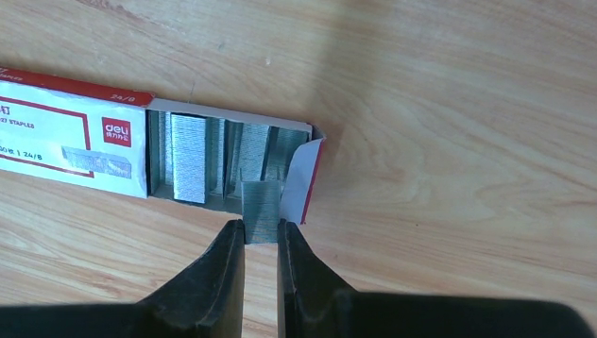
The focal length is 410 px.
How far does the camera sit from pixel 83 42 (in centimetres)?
12.8

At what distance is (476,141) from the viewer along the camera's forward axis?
140 millimetres

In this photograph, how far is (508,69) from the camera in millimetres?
126

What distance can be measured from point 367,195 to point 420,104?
3.9cm

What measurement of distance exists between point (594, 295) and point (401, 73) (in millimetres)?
128

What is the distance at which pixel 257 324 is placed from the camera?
0.203 m

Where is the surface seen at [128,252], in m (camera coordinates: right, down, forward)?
(-0.080, 0.039, 0.182)

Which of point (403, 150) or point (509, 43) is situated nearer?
point (509, 43)

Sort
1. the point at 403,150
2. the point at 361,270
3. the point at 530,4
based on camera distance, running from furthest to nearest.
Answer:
the point at 361,270 > the point at 403,150 > the point at 530,4

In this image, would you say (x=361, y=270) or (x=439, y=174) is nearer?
(x=439, y=174)

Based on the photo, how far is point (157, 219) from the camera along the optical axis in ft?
0.554

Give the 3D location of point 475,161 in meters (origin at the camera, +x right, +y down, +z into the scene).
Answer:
(0.060, -0.002, 0.144)

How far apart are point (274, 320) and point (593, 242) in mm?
137

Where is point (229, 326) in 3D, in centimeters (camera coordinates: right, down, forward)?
(-1.4, 3.3, 8.2)

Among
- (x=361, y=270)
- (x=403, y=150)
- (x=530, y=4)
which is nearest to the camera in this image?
(x=530, y=4)

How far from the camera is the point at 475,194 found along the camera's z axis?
151 millimetres

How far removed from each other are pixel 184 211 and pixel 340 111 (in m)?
0.077

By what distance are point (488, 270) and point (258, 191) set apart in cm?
10.2

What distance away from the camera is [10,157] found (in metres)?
0.141

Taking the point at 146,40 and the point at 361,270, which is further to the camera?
the point at 361,270

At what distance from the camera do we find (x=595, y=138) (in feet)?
0.448

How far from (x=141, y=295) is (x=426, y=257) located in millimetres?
138

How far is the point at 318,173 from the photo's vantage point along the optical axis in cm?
15.0
